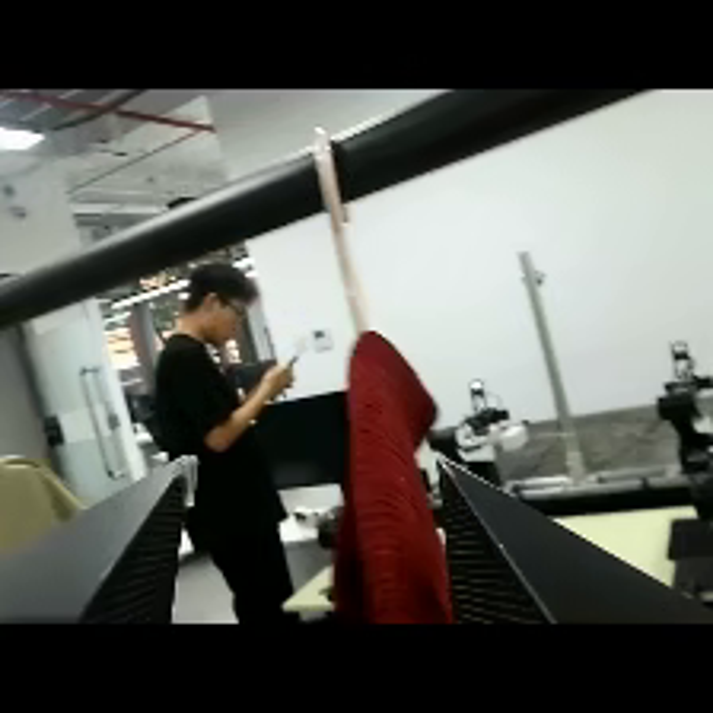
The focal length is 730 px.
Pixel <42, 367> vs pixel <288, 472>: is the first one nearer the camera?
no
What is the distance between pixel <46, 380> and pixel <288, 472>, measured point to point? Measure in feet. No need to be exact. Digits only.
9
Can you tell how far pixel <46, 380> is from the camera? Measure in feet. No need to be exact. Digits only.
16
